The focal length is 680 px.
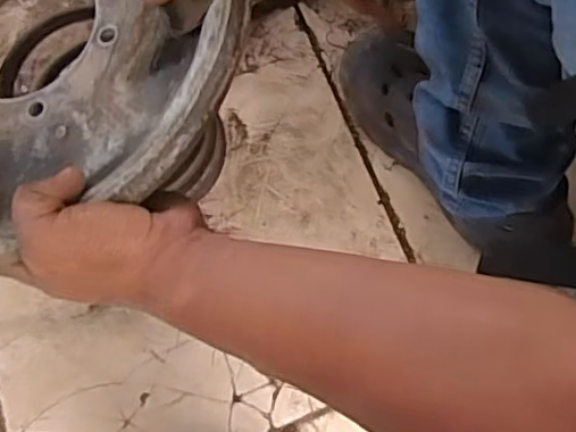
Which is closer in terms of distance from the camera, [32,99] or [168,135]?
[168,135]

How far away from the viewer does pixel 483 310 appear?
0.282 metres

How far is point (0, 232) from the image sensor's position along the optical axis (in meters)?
0.364

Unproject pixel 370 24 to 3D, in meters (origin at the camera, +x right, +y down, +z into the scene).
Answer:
(0.091, -0.209, 0.720)

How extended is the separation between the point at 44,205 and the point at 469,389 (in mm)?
209

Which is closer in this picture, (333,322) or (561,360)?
(561,360)

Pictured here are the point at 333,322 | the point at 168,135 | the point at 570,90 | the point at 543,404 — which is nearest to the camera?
the point at 543,404

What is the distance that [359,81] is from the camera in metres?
0.661

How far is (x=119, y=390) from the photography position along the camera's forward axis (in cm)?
67.3

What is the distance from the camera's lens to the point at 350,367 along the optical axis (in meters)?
0.296

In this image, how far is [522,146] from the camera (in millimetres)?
530

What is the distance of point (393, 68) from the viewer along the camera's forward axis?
66.3cm

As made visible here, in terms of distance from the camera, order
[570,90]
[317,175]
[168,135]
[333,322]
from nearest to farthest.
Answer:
[333,322] → [168,135] → [570,90] → [317,175]

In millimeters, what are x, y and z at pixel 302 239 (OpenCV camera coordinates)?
(16, 21, 681)

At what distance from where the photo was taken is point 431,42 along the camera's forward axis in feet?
1.750

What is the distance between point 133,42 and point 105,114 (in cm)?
4.5

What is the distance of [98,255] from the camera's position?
32.6cm

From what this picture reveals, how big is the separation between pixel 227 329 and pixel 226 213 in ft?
1.242

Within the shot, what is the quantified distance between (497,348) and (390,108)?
1.335 feet

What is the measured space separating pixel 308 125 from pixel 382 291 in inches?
16.91

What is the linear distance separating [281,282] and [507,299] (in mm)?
101

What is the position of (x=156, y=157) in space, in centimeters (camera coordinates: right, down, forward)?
(-6.6, -3.1, 35.1)

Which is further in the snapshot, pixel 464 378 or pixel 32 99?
pixel 32 99
